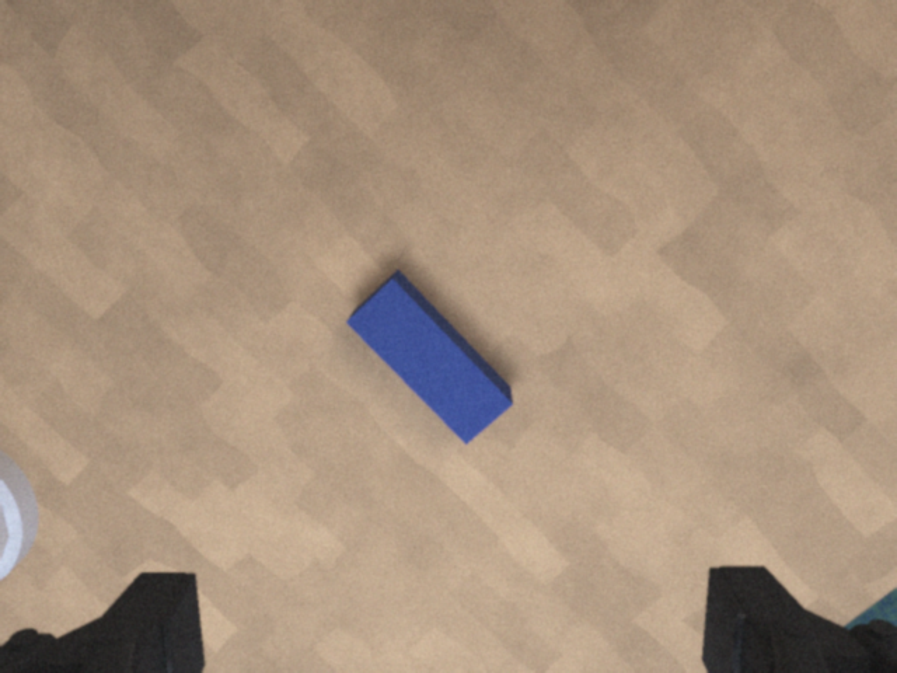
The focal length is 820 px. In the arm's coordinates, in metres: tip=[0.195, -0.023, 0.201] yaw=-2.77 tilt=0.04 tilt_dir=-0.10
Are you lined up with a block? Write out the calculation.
Block: at (430, 356)
Going straight down, the gripper lands at: (468, 323)
Offset right in the picture ≈ -0.018 m
Offset up in the picture ≈ -0.009 m
Picture right, in the arm's axes = (cos(yaw), sin(yaw)) = (cos(-2.77), sin(-2.77)) = (-0.932, -0.363)
Picture up, in the arm's axes = (-sin(yaw), cos(yaw)) = (0.363, -0.932)
Move = offset right · picture right + offset up · picture up = -0.018 · (-0.932, -0.363) + (-0.009) · (0.363, -0.932) = (0.014, 0.015) m
Target = tip + move = (0.195, -0.023) + (0.014, 0.015) = (0.209, -0.008) m
Distance to move = √(0.014² + 0.015²) = 0.021 m
Lined up (within 0.02 m)? 0.021 ≥ 0.02, so no
